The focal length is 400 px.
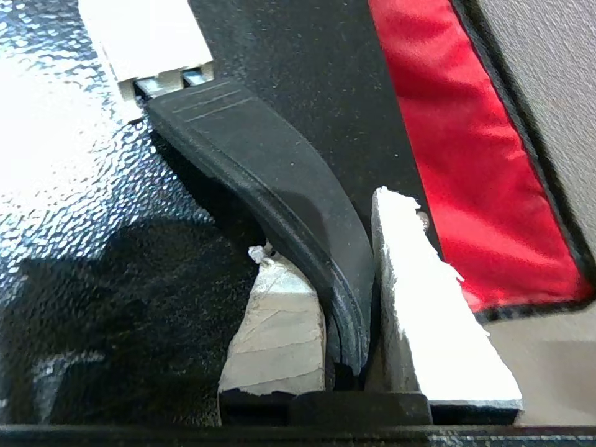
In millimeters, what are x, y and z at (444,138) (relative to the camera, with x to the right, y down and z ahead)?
(99, -58, 268)

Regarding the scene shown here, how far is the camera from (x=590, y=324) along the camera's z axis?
27.9 cm

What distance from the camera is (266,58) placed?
5.97 inches

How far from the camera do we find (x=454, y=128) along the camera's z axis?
10.22 inches

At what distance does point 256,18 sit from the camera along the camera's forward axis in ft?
0.49

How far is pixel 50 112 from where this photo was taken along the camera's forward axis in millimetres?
125

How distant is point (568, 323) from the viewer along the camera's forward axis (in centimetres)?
29.1

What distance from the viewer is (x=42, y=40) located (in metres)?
0.12

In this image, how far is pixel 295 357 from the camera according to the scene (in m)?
0.08

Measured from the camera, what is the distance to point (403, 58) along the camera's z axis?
25.1 cm
